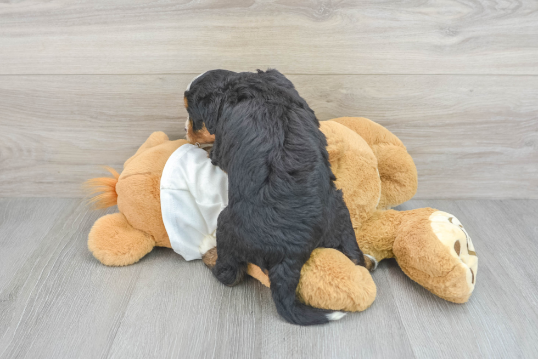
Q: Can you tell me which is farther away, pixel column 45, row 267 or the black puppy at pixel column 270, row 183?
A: Farther: pixel column 45, row 267
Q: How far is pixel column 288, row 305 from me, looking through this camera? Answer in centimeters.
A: 68.1 cm from the camera.
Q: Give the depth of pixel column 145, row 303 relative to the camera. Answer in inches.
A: Around 29.4 in.
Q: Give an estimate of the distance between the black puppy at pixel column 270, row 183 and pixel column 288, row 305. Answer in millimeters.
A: Roughly 170 mm.
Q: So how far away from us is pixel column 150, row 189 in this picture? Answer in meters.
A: It's 0.796 m away.
